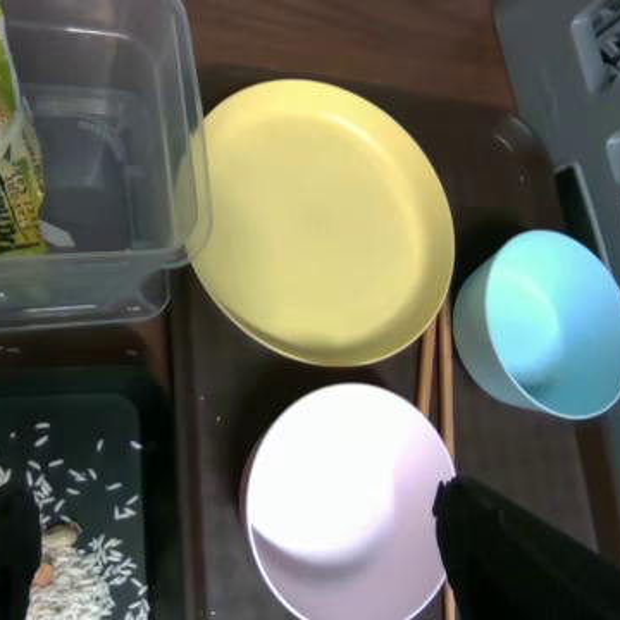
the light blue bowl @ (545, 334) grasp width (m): 0.116
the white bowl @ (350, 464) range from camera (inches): 12.6
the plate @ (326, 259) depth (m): 0.351
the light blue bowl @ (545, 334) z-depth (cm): 39.0
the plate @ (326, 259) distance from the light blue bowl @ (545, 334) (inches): 6.8
